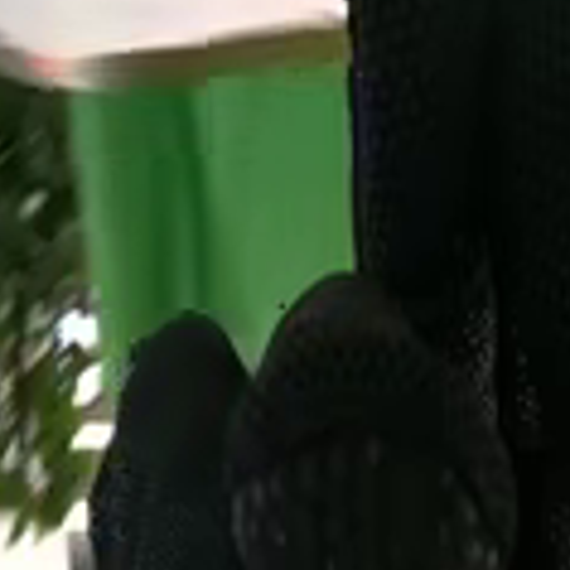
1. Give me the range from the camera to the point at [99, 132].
~1298 millimeters
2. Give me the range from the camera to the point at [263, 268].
~1204 millimeters
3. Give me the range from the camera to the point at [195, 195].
~1303 millimeters
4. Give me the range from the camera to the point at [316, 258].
~1136 millimeters
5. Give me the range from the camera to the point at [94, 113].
~1297 millimeters
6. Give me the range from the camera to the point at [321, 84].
~1117 millimeters
